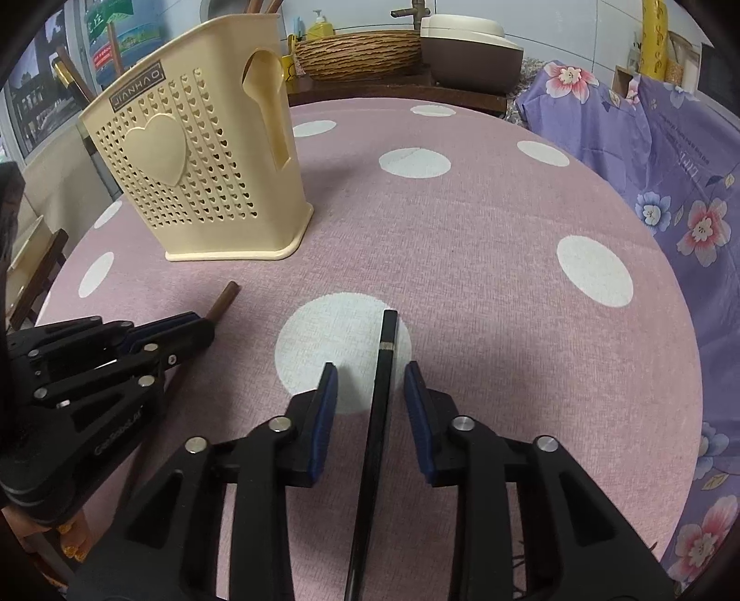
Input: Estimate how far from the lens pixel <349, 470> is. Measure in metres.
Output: 0.105 metres
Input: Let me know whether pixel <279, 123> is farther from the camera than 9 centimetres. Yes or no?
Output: Yes
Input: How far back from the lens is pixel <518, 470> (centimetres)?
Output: 6.2 centimetres
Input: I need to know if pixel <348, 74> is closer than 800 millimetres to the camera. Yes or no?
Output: Yes
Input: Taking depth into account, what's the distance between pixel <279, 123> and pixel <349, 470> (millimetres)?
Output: 188 millimetres
